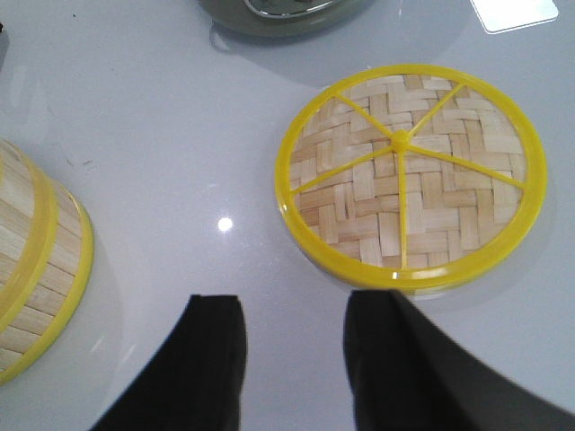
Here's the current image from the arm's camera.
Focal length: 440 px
> How much distance lies between the spot at pixel (200, 132) and the spot at pixel (48, 110), point to point in mm? Format: JSON
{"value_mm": 205}
> Can you tell how far the spot at pixel (89, 310) is from the camera in mm? Format: JSON
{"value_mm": 391}
> The spot at pixel (486, 127) or the spot at pixel (264, 111): which one is farther away from the camera? Format: JSON
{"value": "spot at pixel (264, 111)"}
> In this picture, how far from the camera is the spot at pixel (200, 132) in mm? Format: JSON
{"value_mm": 466}
> Say the depth of the spot at pixel (145, 33). Use mm. Format: JSON
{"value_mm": 565}
